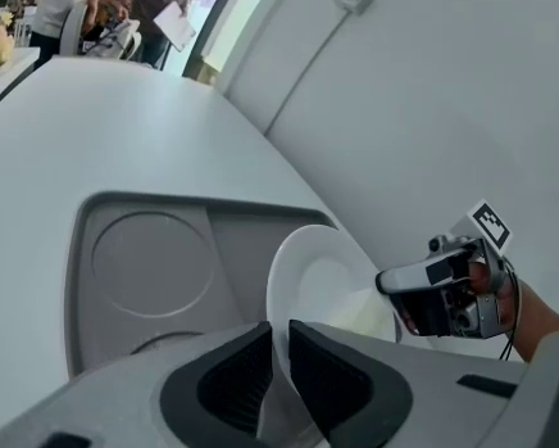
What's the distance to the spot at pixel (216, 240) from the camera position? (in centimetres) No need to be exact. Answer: 18 centimetres.
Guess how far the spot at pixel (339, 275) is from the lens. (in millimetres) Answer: 155 millimetres.
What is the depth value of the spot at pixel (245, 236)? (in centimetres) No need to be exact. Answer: 21 centimetres.
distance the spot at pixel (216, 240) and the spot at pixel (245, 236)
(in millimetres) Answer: 36 millimetres.
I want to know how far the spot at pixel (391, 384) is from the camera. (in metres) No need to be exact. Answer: 0.05 metres.
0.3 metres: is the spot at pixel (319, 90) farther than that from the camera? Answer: Yep.
